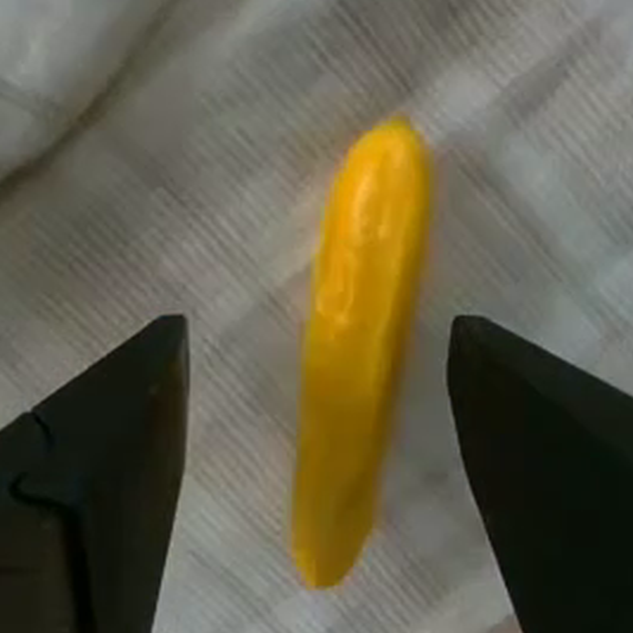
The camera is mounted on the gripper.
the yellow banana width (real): 13mm
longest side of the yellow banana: 68mm
